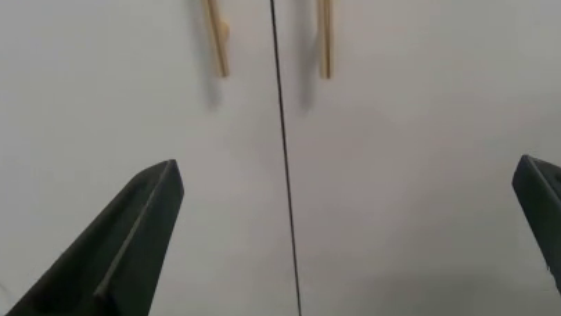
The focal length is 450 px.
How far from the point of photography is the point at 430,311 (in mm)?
574

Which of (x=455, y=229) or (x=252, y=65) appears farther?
(x=455, y=229)

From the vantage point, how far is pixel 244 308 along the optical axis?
59.4cm

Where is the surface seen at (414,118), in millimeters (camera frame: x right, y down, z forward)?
(115, -33, 380)

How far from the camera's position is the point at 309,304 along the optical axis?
1.892 ft

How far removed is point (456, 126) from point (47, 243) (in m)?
0.46

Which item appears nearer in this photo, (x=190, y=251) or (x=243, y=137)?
(x=243, y=137)

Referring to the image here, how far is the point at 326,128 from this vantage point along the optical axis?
39.4 cm

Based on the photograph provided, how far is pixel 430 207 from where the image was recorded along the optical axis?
44.6cm

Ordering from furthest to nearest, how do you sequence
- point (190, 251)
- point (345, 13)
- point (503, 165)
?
1. point (190, 251)
2. point (503, 165)
3. point (345, 13)

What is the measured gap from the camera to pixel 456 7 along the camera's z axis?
0.32m

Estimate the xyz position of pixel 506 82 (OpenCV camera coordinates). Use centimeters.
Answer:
(18.1, -6.1, 35.2)

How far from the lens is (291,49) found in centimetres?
34.8

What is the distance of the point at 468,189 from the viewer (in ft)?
1.40

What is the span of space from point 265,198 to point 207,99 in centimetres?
12.2

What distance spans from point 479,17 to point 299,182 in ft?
0.69

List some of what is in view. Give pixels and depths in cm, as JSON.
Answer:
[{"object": "cabinet doors", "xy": [431, 146], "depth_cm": 39.7}]

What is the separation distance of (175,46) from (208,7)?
4.4 centimetres
